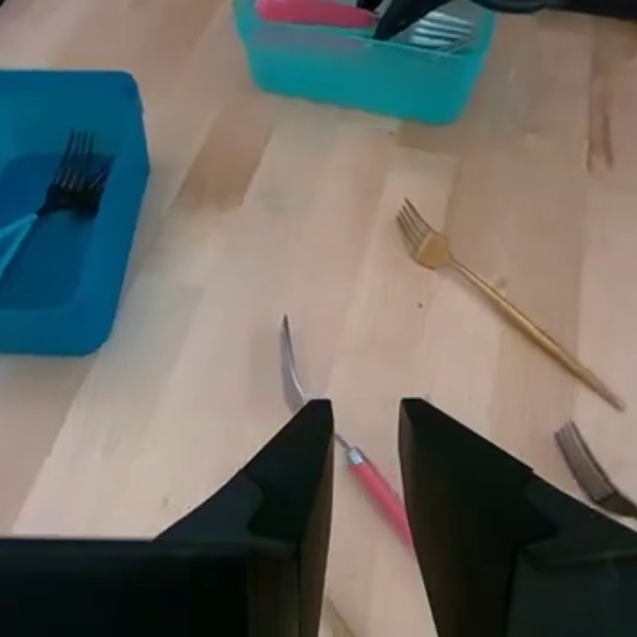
Would the blue bin at pixel (0, 206) sit on the right once the photo is rotated through 180 degrees?
A. no
B. yes
=> B. yes
Pushing the blue bin at pixel (0, 206) from its left side in the image, would it travel toward the middle or the edge of the photo?
A. the edge
B. the middle
=> B. the middle
